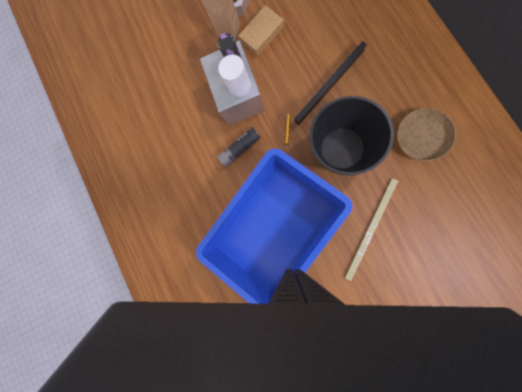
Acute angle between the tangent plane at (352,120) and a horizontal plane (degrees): 71 deg
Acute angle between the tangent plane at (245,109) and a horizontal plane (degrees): 90 deg
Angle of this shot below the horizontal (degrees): 80 deg
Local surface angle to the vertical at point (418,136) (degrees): 90 deg
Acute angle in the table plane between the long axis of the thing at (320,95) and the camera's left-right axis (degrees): 48 deg
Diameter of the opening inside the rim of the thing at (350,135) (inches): 4 inches
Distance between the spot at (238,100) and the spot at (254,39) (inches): 5 inches
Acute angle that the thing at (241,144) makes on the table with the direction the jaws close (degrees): 40 deg
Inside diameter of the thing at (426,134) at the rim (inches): 3 inches
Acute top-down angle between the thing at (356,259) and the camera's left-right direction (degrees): 64 deg
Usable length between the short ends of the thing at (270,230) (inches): 6 inches
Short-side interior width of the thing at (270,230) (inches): 4 inches
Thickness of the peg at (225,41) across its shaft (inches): 1 inch
